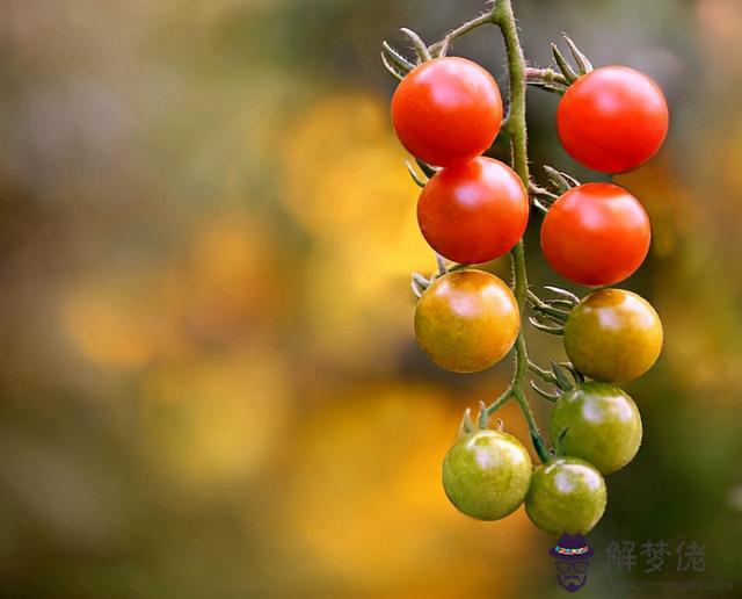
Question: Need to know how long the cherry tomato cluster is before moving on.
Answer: ~5 inches

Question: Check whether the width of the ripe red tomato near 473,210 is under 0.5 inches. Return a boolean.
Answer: false

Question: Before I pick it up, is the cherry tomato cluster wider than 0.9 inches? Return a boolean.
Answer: true

